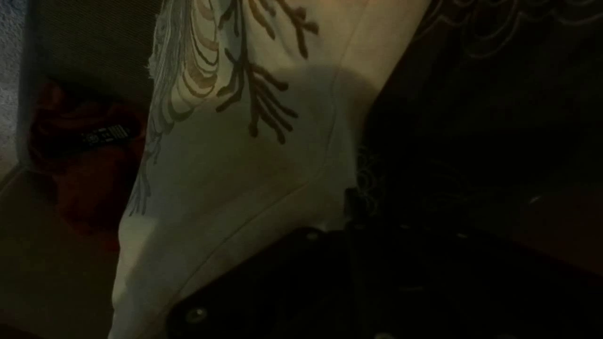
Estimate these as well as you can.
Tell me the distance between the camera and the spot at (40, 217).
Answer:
Around 871 millimeters.
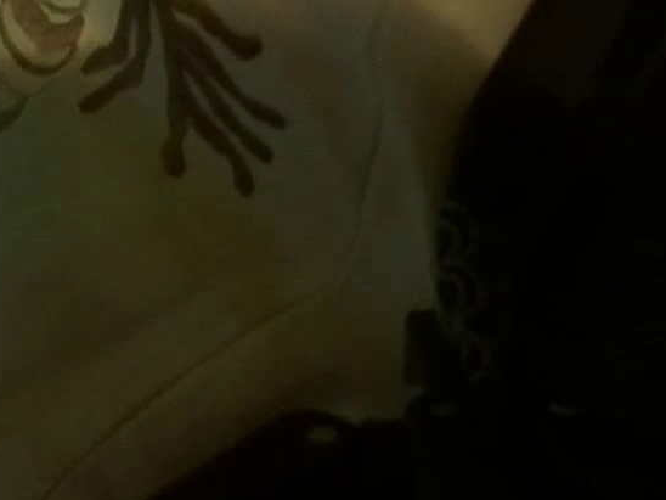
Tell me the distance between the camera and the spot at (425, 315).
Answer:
Around 148 millimeters.
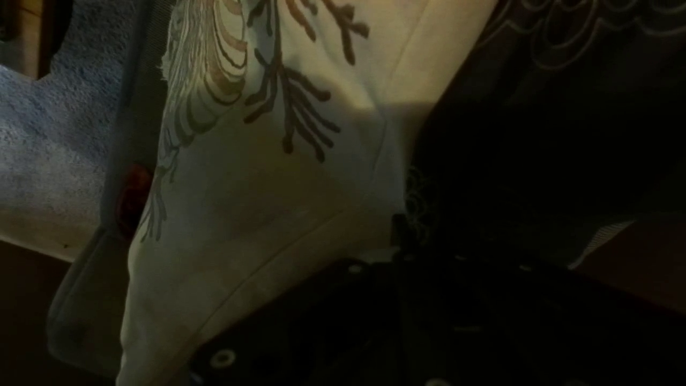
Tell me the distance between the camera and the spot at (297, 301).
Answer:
Around 103 millimeters.
